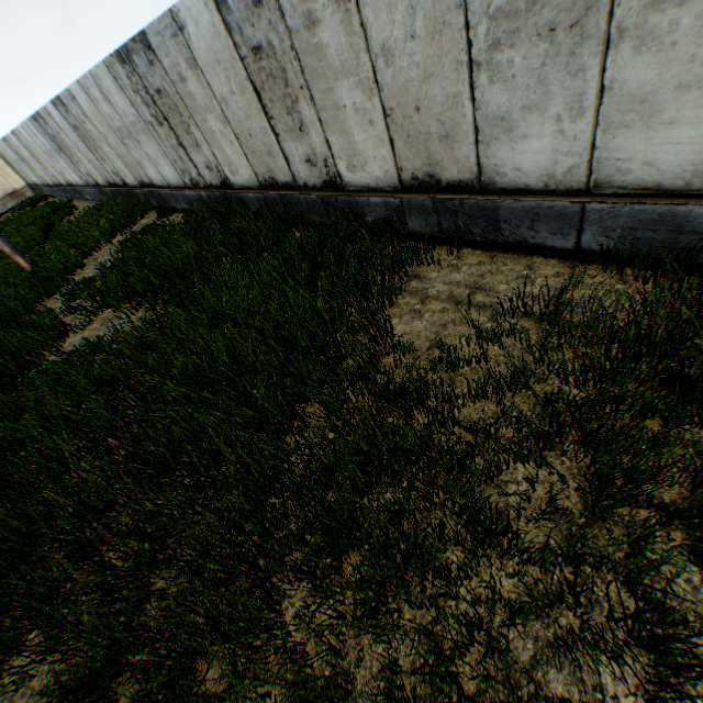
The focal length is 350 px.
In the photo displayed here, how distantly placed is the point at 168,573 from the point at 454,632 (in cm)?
270

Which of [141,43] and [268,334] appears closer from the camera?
[268,334]

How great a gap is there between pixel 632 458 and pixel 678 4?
3280 mm

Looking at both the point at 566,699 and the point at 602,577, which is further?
the point at 602,577

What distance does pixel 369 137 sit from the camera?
195 inches

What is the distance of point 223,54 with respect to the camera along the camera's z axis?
5.51 m

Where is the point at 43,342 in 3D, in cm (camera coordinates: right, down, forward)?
(-663, -20, 757)

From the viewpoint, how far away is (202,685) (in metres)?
2.73

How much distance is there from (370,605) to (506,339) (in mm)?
2886

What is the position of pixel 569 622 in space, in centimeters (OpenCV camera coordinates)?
(134, 167, 217)

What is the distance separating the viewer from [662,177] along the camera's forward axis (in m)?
3.26

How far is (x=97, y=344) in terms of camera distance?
6.71m

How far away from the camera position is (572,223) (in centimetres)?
402

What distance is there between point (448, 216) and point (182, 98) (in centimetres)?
601

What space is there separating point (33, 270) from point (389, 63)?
40.4 ft

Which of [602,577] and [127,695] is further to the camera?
[127,695]

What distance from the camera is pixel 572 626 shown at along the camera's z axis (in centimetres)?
227

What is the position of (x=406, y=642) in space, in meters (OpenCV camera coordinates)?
(0.39, 2.06, 2.50)

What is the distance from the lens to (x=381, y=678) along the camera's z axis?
2.29m

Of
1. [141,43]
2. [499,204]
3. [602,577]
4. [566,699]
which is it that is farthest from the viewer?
[141,43]

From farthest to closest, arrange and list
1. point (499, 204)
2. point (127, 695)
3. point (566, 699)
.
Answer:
point (499, 204)
point (127, 695)
point (566, 699)

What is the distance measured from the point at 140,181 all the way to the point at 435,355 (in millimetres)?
12747

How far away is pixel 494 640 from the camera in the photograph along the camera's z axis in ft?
7.72
